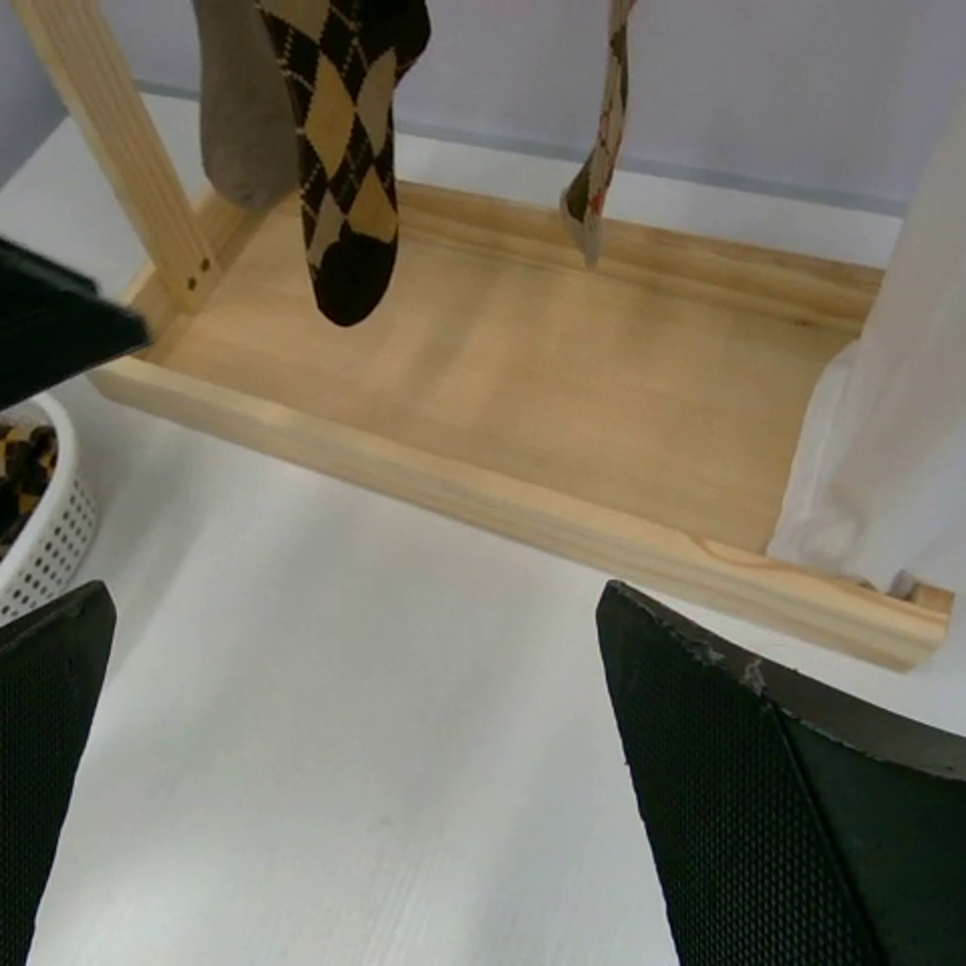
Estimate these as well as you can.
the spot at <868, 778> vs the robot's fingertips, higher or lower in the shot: lower
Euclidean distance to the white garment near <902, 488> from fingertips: 294 mm
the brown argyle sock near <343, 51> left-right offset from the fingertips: 8 mm to the left
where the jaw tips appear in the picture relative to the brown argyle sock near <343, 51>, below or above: below
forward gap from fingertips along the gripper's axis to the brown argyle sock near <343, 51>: 295 mm
